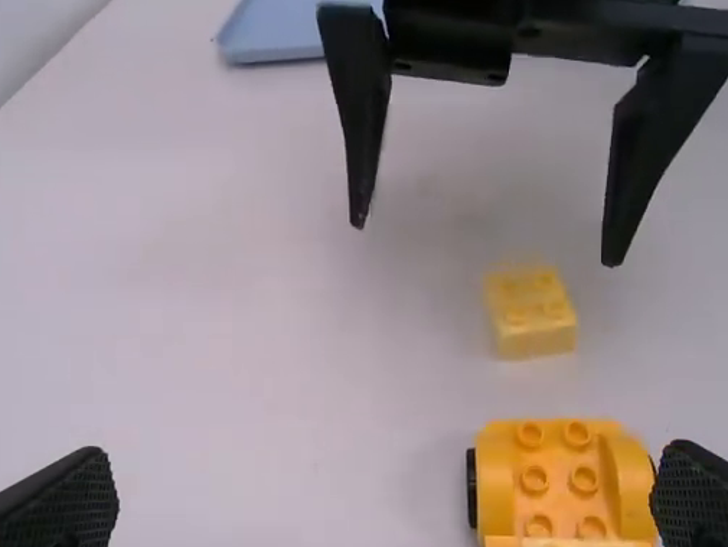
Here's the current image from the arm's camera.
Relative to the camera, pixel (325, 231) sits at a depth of 31.8cm.
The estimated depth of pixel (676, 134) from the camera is 18.2cm.
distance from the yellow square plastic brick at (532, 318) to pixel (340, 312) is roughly 9.2cm
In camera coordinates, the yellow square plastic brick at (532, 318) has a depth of 23.5cm.
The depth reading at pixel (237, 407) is 24.9cm.
